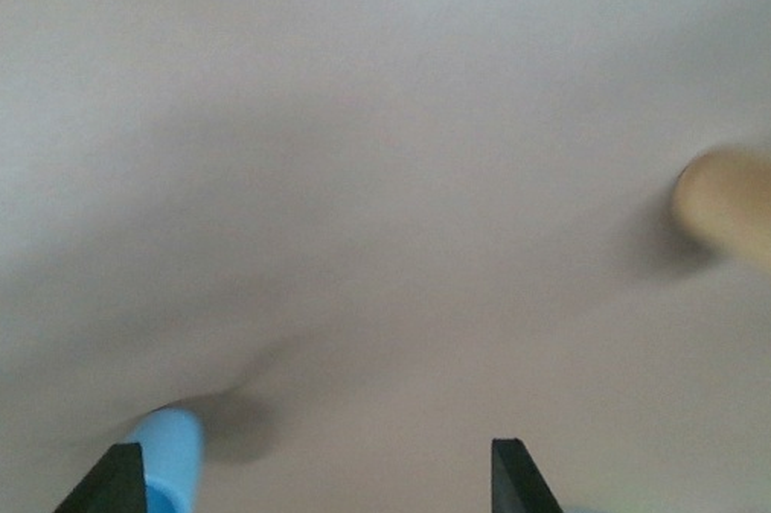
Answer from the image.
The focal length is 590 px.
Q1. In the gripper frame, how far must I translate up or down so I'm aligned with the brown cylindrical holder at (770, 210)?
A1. 48 mm up

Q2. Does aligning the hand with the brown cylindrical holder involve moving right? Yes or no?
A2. Yes

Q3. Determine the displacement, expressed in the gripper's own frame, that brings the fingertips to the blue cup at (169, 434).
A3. 147 mm left, 151 mm down and 322 mm forward

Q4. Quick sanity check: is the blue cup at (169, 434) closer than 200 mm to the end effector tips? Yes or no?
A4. No

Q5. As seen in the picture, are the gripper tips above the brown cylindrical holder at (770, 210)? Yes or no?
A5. No

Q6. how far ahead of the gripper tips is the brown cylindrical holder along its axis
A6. 224 mm

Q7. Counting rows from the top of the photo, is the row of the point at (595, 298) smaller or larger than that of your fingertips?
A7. Smaller

